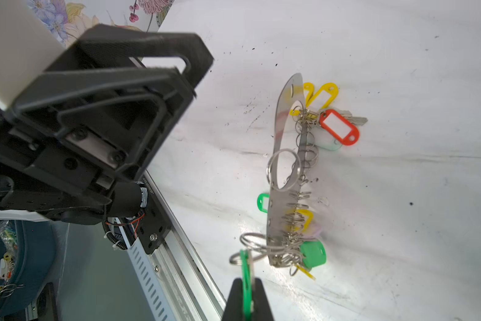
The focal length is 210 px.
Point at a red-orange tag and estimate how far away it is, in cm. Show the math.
Pixel: (343, 131)
Endpoints: (321, 113), (356, 141)
Size in the image = √((356 − 321)² + (141 − 113)²) = 45 px
Physical size ≈ 5.2 cm
Depth = focal length × physical size / size in the image = 210 × 5.2 / 45 = 24.3 cm
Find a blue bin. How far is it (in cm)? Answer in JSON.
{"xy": [36, 248], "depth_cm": 50.9}
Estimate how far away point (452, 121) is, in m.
0.191
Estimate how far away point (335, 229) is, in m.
0.225
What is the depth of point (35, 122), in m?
0.097
